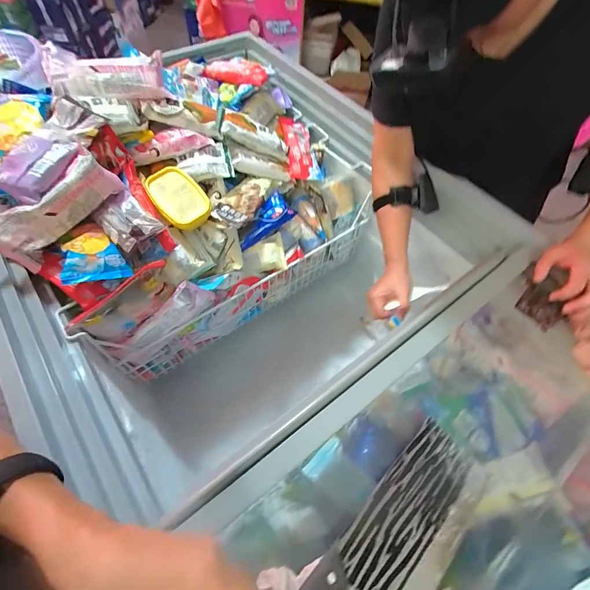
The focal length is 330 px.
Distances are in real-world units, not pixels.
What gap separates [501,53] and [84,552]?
697 millimetres

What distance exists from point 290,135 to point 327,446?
65.5 centimetres

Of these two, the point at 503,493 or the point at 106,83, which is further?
the point at 106,83

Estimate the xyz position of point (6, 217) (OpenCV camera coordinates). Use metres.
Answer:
(-0.400, -0.108, 0.451)

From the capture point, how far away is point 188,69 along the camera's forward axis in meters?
0.730

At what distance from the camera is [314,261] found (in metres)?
0.765

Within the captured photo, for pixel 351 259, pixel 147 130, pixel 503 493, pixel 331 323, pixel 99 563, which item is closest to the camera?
pixel 99 563

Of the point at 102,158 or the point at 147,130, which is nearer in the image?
the point at 102,158

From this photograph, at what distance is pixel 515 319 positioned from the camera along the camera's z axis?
573 mm

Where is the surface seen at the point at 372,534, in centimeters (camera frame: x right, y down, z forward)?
(7.7, 24.0, 32.6)

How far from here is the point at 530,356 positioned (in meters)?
0.594

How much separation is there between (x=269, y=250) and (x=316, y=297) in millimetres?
347

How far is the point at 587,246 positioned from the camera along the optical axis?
1.671 ft

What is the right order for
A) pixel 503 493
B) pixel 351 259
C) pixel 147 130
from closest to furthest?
pixel 503 493 → pixel 147 130 → pixel 351 259

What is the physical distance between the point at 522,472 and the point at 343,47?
7.363 ft

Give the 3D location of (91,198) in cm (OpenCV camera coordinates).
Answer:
(-31.5, -15.0, 50.2)

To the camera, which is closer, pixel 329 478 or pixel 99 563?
pixel 99 563

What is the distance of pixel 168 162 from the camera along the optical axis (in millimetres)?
624

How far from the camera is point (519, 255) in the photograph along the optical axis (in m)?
0.542

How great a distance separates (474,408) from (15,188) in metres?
0.747

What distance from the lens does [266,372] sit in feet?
3.470

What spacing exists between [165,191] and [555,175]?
2.426ft

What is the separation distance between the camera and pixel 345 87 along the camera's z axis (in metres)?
2.081
